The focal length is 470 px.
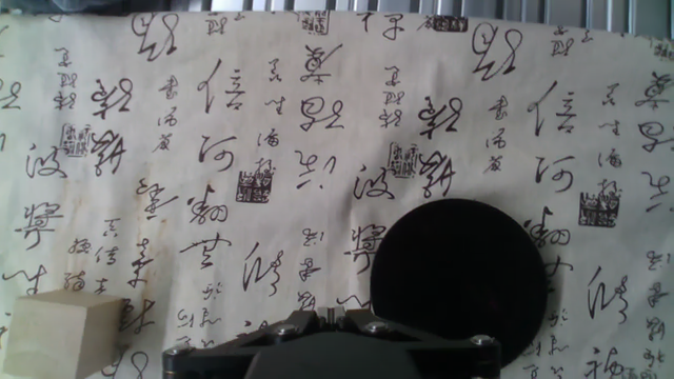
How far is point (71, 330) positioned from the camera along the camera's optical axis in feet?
1.192

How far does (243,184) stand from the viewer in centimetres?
42.7

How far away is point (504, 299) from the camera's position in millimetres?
396

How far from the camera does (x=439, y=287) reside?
1.307 ft

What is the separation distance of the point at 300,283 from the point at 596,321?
25.4 cm

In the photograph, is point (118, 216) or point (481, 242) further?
point (118, 216)

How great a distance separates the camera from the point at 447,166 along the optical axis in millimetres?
422

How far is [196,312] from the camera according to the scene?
41.7 cm

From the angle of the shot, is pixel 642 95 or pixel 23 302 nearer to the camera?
pixel 23 302

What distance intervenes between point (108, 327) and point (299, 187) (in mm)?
197

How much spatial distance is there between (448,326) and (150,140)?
30.9 cm

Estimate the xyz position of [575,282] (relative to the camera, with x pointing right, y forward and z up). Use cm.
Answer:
(20.1, 40.8, -8.4)

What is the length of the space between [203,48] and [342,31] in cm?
12.7

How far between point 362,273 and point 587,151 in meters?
0.221

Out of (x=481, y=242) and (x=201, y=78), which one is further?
(x=201, y=78)

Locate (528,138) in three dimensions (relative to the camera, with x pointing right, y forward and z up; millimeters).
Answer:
(166, 422, 41)

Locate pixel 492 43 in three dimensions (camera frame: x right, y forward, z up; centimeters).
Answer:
(13.1, 41.3, 12.2)

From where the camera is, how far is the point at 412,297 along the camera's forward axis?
15.62 inches

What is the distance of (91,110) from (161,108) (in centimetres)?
6.6

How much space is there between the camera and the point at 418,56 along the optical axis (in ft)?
1.371

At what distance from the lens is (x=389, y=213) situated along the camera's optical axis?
420mm
